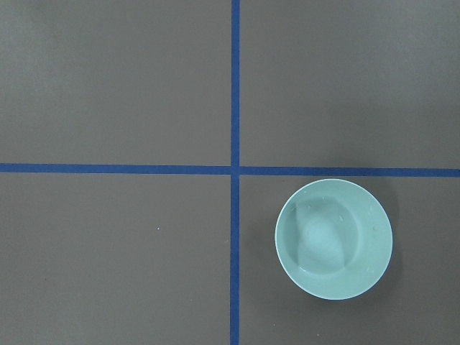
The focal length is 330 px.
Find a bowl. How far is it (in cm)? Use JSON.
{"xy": [334, 237], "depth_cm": 38.2}
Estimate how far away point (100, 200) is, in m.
0.378
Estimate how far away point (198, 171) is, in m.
0.385
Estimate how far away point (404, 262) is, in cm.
38.4
